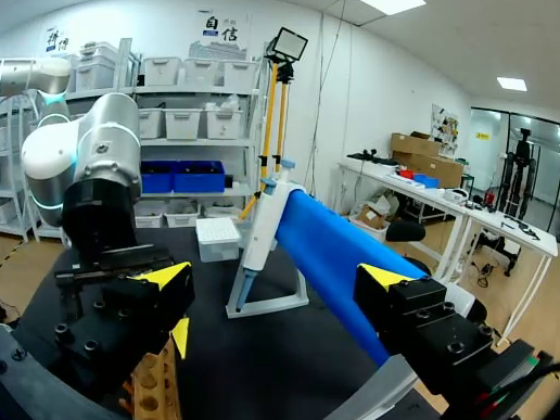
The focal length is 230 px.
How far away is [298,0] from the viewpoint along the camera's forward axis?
175.8 cm

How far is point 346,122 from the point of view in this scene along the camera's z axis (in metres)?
2.630

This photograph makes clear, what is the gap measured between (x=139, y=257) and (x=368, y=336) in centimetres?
20.5

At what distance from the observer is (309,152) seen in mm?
2572

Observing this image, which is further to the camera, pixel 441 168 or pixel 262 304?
pixel 441 168

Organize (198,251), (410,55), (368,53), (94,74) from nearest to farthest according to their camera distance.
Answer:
1. (198,251)
2. (94,74)
3. (368,53)
4. (410,55)

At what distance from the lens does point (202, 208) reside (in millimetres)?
2060

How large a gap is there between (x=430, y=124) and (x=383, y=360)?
4382 millimetres

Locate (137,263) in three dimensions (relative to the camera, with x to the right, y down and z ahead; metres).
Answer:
(-0.134, 0.054, 0.182)

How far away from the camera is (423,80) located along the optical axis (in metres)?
2.893

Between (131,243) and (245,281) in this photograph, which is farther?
(245,281)

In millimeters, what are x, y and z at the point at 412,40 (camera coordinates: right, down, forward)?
(1952, -2357, 2187)

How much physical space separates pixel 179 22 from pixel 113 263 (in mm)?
2519

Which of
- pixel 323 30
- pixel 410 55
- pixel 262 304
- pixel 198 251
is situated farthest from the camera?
pixel 410 55

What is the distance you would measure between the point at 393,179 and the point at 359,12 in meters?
2.062

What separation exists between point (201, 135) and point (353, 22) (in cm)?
246.3

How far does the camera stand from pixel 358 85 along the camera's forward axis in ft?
8.244

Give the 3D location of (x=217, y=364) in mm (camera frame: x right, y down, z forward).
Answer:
(-95, 247, 292)

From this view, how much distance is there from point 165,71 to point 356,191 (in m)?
2.439

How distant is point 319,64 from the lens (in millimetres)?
2239

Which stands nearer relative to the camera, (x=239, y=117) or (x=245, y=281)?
(x=245, y=281)

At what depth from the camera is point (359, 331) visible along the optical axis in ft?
0.463

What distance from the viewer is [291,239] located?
255mm
